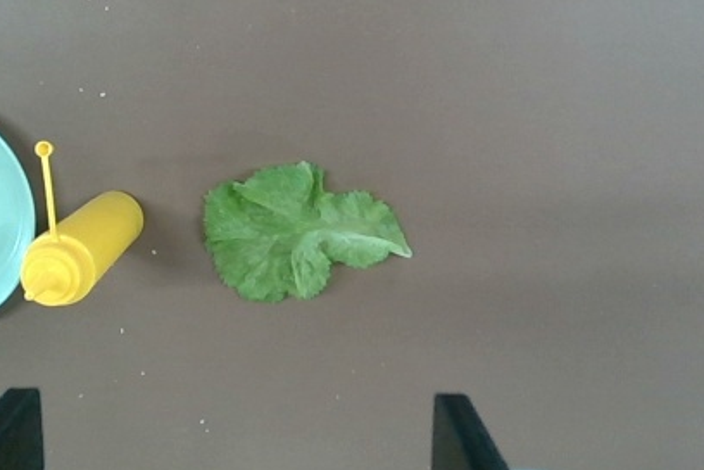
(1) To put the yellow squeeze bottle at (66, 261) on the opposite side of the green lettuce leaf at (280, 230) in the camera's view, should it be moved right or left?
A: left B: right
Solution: B: right
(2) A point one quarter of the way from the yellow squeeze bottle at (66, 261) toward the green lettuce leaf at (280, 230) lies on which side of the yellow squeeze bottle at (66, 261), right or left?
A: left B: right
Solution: B: right
